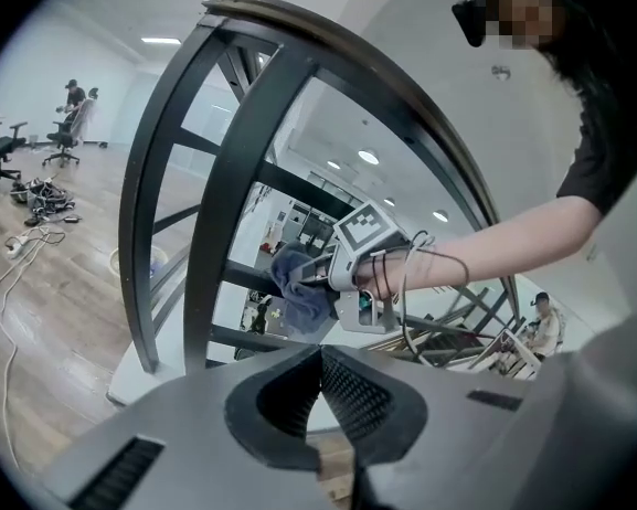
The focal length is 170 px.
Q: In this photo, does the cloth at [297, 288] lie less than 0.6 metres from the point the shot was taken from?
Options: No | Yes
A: Yes
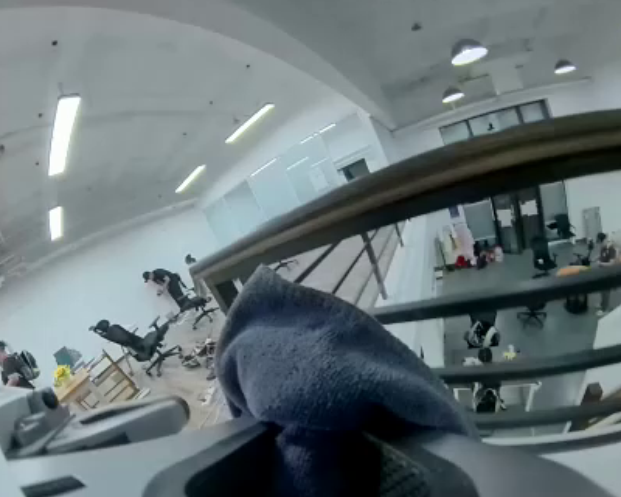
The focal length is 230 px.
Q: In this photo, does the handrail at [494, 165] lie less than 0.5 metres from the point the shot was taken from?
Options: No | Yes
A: Yes
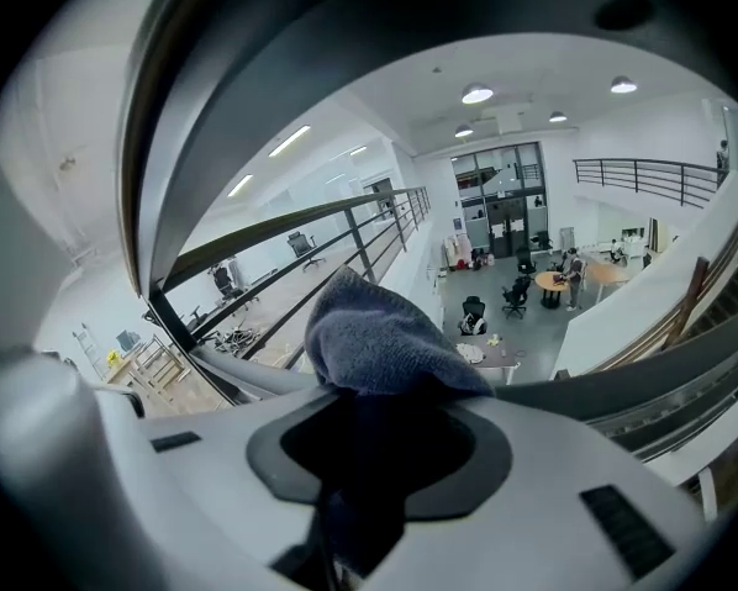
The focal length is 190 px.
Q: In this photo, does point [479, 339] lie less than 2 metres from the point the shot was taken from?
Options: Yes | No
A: No
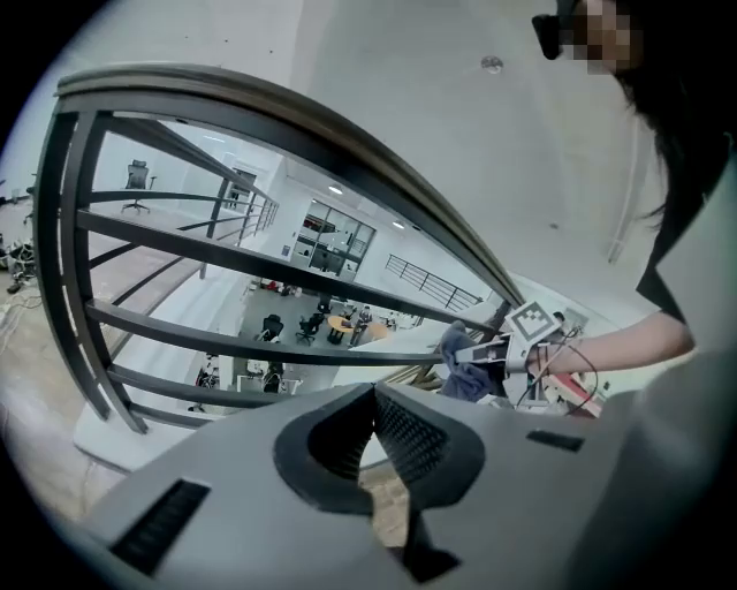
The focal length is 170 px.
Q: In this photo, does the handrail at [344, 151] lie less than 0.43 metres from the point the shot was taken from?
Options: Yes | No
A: Yes
